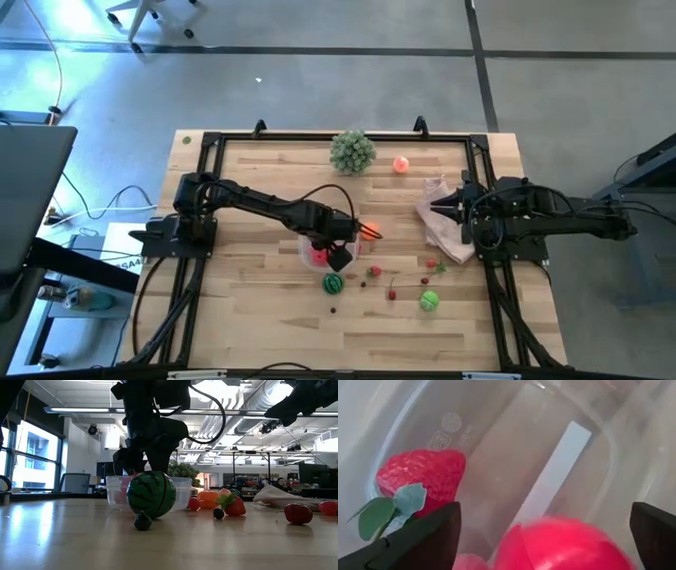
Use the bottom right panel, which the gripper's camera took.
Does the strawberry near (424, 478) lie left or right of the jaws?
left
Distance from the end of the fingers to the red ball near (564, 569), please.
24 mm
